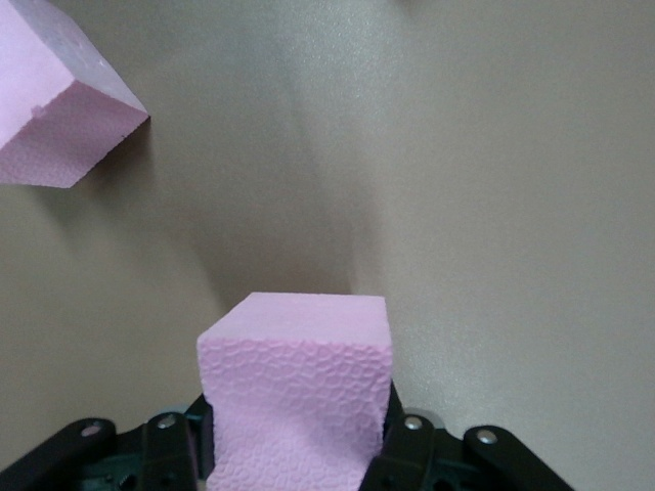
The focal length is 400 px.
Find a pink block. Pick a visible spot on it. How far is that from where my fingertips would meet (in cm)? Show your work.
Where the fingertips would meet: pixel (305, 399), depth ≈ 16.4 cm
Pink block: pixel (297, 363), depth ≈ 11.5 cm
Ahead = object depth - fingertip depth = 11.5 - 16.4 = -4.9 cm
Right of the fingertips ≈ 0.1 cm
Down from the fingertips ≈ -2.9 cm
Straight-line distance = sqrt(ahead^2 + right^2 + down^2) = sqrt((-4.9)^2 + 0.1^2 + (-2.9)^2) = 5.7 cm
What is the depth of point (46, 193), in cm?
21.2
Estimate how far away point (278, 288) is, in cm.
21.3
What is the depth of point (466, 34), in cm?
19.5
